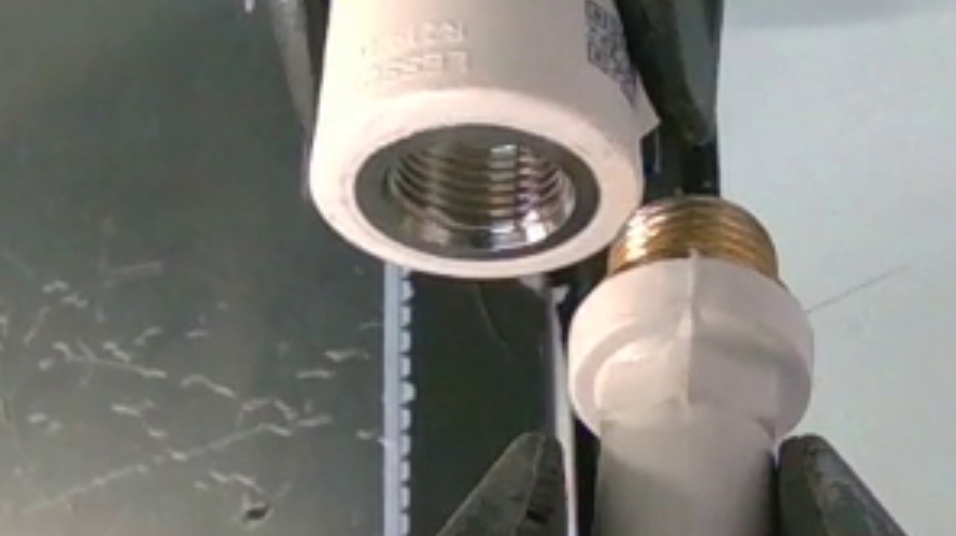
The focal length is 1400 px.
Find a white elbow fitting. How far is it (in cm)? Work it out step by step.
Pixel: (482, 108)
Edges: (328, 35), (633, 73)
Apparent span = √((633 − 328)² + (73 − 35)²) = 307 px
Physical span ≈ 3.4 cm
Distance = focal length × physical span ÷ apparent span = 1400 × 3.4 ÷ 307 = 15.5 cm
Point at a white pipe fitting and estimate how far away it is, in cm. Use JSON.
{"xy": [692, 334], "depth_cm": 14.5}
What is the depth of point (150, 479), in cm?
58.9
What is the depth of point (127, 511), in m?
0.588
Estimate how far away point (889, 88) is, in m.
0.572
